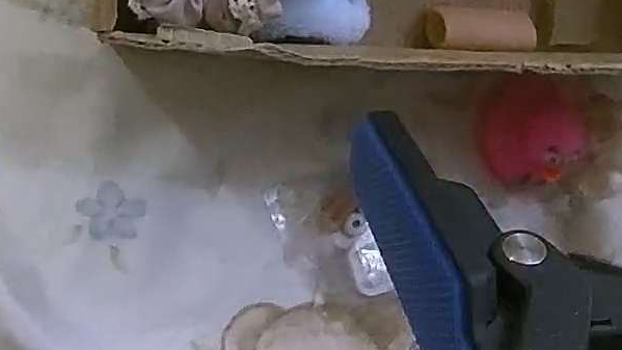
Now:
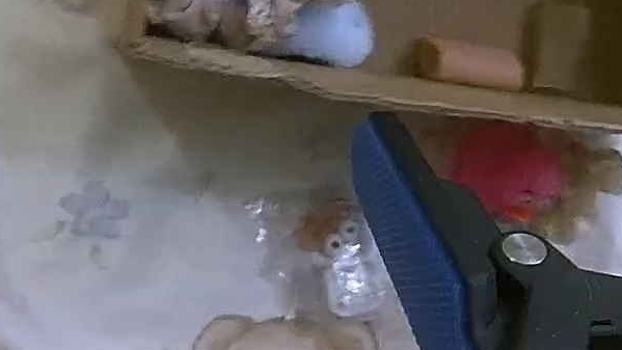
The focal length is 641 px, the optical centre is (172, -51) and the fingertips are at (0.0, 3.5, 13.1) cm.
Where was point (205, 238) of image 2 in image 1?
[223, 229]
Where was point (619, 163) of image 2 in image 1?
out of view
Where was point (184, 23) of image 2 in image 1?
[169, 15]
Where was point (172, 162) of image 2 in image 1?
[183, 157]
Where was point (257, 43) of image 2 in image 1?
[244, 27]
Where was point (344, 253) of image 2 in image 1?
[366, 231]
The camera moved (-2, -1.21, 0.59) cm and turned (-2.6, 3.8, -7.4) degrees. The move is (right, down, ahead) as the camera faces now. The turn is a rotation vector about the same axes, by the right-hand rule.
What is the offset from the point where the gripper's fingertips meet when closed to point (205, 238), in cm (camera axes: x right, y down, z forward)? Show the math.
Match in image 1: (223, 229)
Lens distortion: noticeable, but triangulation still works here
Corrected for the turn = (223, 229) rotated by (2.6, -3.8, 7.4) degrees = (146, 196)
Disparity in x = 146 - 205 = -59 px
Pixels from centre = 146 - 172 = -26 px
Depth = (focal length * move right - pixels from centre * move ahead) / disparity = (641 * (-2) - (-26) * 0.59) / (-59) = (-1282 - (-15.34)) / (-59) = -1266.66 / (-59) = 21.5 cm
Right of the camera: about 1.2 cm
Down from the camera: about 10.4 cm
Offset = (right, down, depth) - fingertips = (1.2, 10.4, 21.5) - (0.0, 3.5, 13.1) = (1.2, 6.9, 8.4) cm
Between the fingers? no
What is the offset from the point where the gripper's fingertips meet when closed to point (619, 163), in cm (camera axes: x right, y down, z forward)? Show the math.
Match in image 1: out of view, so can't triangulate
Depth by eye: about 20.9 cm
Right of the camera: about 18.7 cm
Down from the camera: about 9.0 cm
Offset = (right, down, depth) - fingertips = (18.7, 9.0, 20.9) - (0.0, 3.5, 13.1) = (18.7, 5.5, 7.8) cm
Between the fingers? no
